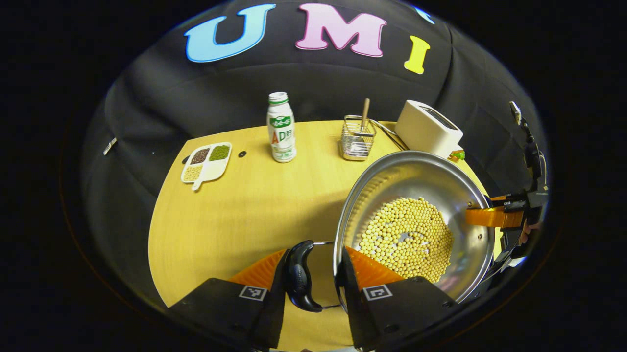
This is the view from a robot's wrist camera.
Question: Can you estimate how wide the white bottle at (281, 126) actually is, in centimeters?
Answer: ~5.9 centimeters.

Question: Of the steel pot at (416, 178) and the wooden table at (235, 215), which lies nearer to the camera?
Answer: The steel pot.

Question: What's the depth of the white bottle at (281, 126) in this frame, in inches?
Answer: ~12.4 inches.

